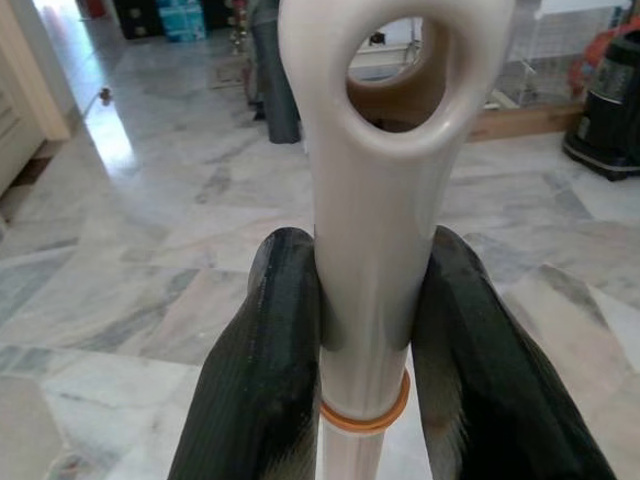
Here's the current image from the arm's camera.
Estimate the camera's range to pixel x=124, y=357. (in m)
It's 1.02 meters away.
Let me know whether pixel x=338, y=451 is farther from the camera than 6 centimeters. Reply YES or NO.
YES
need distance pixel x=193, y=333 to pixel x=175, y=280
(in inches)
Somewhere around 8 inches.
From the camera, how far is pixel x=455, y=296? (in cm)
It's 7 centimeters away.
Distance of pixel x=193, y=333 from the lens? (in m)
I'd estimate 1.06 meters.
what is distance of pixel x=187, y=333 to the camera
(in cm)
I'd say 106 centimeters.
